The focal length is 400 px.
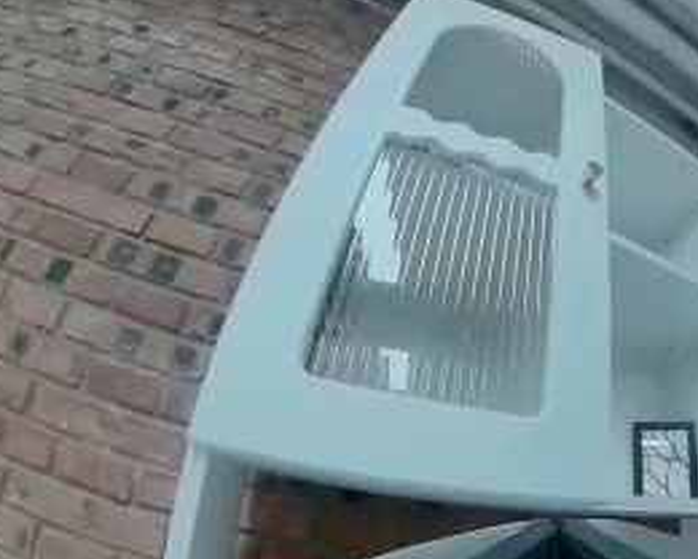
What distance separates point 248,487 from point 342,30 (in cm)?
98.2

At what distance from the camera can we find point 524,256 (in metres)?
0.341

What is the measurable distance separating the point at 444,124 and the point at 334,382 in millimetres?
273

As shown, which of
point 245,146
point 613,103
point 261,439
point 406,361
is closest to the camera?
point 261,439

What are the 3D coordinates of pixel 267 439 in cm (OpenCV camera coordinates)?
(-5.6, 9.8, 26.3)

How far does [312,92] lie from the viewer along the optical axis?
0.862m

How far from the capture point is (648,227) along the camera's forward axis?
72.5 centimetres

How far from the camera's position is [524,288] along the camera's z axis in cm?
32.5

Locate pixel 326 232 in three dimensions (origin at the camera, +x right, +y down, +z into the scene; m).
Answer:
(-0.018, -0.036, 0.334)

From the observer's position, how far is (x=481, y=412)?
0.267 m

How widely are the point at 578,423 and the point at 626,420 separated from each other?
433mm

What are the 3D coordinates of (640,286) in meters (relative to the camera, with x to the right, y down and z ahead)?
(0.394, 0.002, 0.462)

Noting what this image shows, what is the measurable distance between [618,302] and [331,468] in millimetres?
492

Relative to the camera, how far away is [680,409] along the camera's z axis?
20.48 inches

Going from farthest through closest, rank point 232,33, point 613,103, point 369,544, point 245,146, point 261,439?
1. point 232,33
2. point 245,146
3. point 613,103
4. point 369,544
5. point 261,439

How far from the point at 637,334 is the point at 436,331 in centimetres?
49.6

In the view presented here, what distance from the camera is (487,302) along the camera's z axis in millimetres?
319

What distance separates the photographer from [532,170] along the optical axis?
1.239 feet

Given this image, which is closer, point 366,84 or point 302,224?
point 302,224

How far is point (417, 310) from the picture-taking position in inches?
12.45

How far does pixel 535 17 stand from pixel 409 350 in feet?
4.004

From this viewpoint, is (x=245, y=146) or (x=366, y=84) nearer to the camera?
(x=366, y=84)

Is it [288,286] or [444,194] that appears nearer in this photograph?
[288,286]
